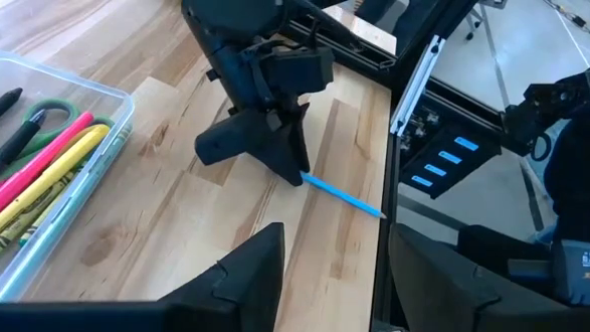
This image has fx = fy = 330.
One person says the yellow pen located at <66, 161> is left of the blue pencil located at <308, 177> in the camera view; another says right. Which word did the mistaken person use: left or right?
right
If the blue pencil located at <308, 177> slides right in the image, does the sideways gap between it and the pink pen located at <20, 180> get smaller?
no
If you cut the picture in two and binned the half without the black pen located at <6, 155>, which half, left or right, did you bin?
right
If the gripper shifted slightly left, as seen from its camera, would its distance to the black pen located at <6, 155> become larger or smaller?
smaller
